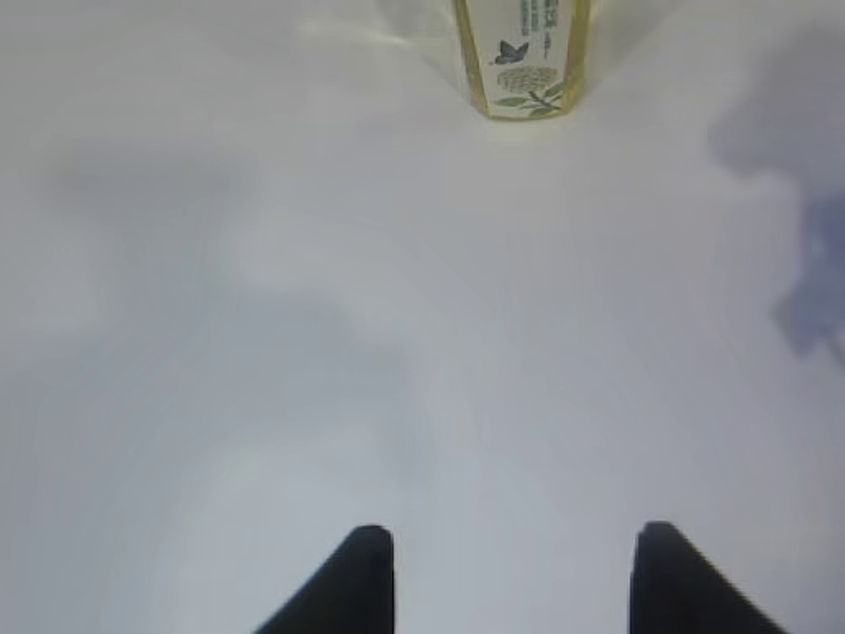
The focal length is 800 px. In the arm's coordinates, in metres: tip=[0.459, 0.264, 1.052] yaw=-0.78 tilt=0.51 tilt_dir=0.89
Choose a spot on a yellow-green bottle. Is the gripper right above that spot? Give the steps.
Yellow-green bottle: at (524, 48)
Where the gripper would land: (535, 510)
Offset right in the image ≈ -0.005 m
Offset up in the image ≈ 0.204 m
Image right, in the arm's axes = (cos(yaw), sin(yaw)) = (cos(-0.78), sin(-0.78)) = (0.711, -0.703)
Image up, in the arm's axes = (-sin(yaw), cos(yaw)) = (0.703, 0.711)
Move = offset right × image right + offset up × image up = -0.005 × (0.711, -0.703) + 0.204 × (0.703, 0.711) = (0.140, 0.149) m
New position = tip + move = (0.459, 0.264) + (0.140, 0.149) = (0.599, 0.413) m
Distance to move = √(0.140² + 0.149²) = 0.204 m
Lined up (within 0.02 m)? 0.204 ≥ 0.02, so no
